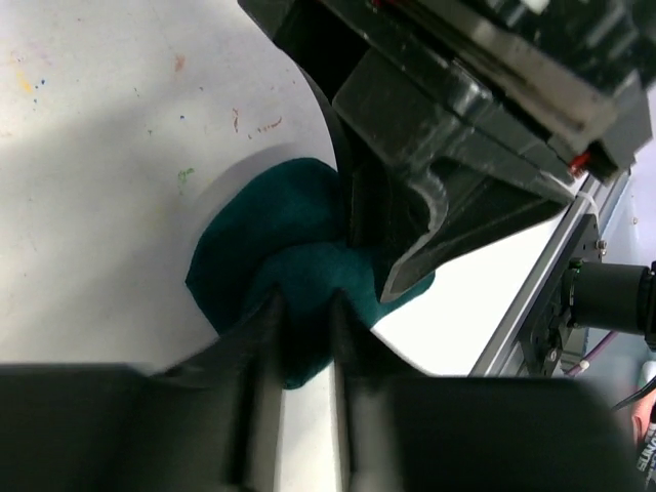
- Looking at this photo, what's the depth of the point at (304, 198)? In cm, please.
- Around 16.1 centimetres.
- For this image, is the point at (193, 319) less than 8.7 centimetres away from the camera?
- No.
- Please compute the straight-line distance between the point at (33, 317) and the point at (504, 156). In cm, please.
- Around 13.1 centimetres.
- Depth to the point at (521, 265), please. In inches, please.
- Around 13.4 inches.
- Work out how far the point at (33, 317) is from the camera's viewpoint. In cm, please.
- Around 11.6 centimetres.
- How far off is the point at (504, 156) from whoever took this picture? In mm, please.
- Around 71 millimetres.
